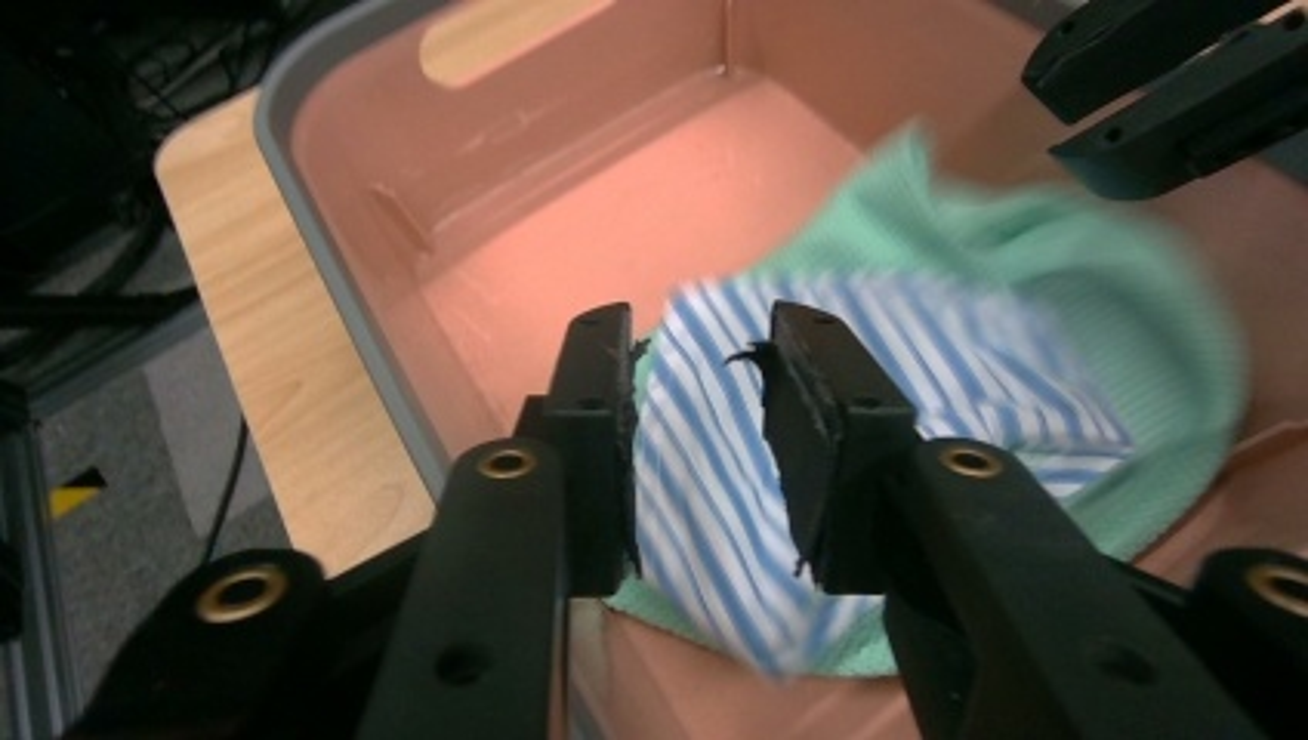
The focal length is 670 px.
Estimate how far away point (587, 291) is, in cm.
25.2
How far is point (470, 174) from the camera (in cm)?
26.6
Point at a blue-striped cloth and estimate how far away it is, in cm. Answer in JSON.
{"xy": [970, 346], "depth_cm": 19.7}
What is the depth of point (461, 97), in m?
0.24
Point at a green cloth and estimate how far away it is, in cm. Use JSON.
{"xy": [1038, 242], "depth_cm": 20.3}
